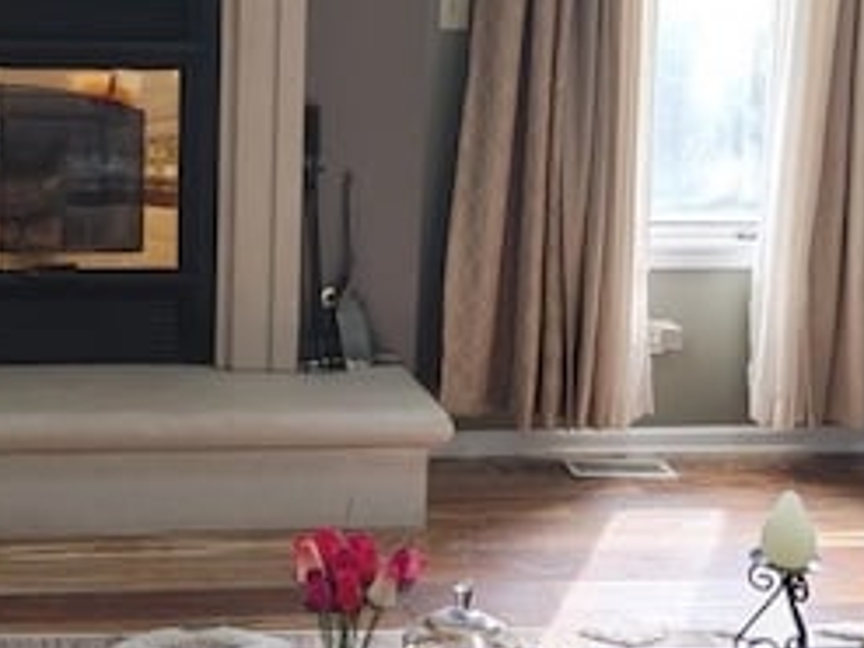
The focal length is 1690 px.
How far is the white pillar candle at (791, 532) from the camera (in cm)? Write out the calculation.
Edges: (789, 490), (789, 573)
Physical span: about 10.5 cm
Span in pixels = 573 - 490 = 83 px
Distance = focal length * physical span / span in pixels = 1690 * 10.5 / 83 = 213.8 cm
